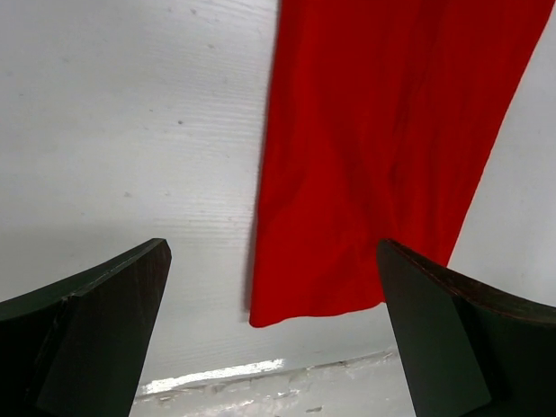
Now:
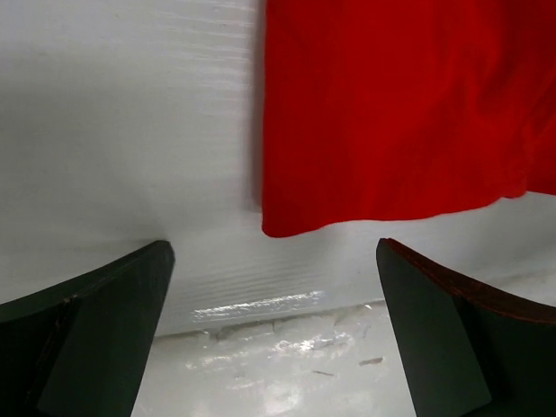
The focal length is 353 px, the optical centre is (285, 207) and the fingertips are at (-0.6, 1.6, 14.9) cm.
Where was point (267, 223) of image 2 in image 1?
[253, 316]
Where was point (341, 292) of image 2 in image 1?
[293, 359]
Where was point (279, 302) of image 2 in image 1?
[255, 366]
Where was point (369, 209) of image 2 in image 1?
[308, 310]
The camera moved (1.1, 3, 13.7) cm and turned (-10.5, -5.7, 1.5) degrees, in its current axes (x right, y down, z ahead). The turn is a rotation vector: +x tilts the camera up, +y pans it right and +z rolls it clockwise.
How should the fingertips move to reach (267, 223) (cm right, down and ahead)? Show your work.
In image 1: (253, 316)
Lens distortion: small, but the parallax is too slight for a reliable depth
Depth by eye ≈ 15.0 cm
Right of the camera = (x − centre x) × depth ÷ focal length = (267 − 285) × 15.0 ÷ 353 = -0.8 cm
Down from the camera = (y − centre y) × depth ÷ focal length = (223 − 207) × 15.0 ÷ 353 = 0.7 cm
From the fingertips = (right, down, depth) − fingertips = (-0.8, 0.7, 15.0) − (-0.6, 1.6, 14.9) = (-0.2, -0.9, 0.1) cm
Between the fingers? maybe
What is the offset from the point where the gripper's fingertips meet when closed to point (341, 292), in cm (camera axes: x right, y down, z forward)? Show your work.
In image 1: (293, 359)
Lens distortion: small
Without the rotation = (293, 359) rotated by (10.5, 5.7, -1.5) degrees = (330, 287)
Parallax in x = 330 − 341 = -11 px
Pixels from centre = 330 − 285 = 45 px
Depth = (focal length × move right − pixels from centre × move ahead) ÷ parallax = (353 × 1.1 − 45 × 13.7) ÷ (-11) = (388.3 − 616.5) ÷ (-11) = -228.2 ÷ (-11) = 20.7 cm
Right of the camera = (x − centre x) × depth ÷ focal length = (341 − 285) × 20.7 ÷ 353 = 3.3 cm
Down from the camera = (y − centre y) × depth ÷ focal length = (292 − 207) × 20.7 ÷ 353 = 5.0 cm
From the fingertips = (right, down, depth) − fingertips = (3.3, 5.0, 20.7) − (-0.6, 1.6, 14.9) = (3.9, 3.4, 5.8) cm
Between the fingers? no
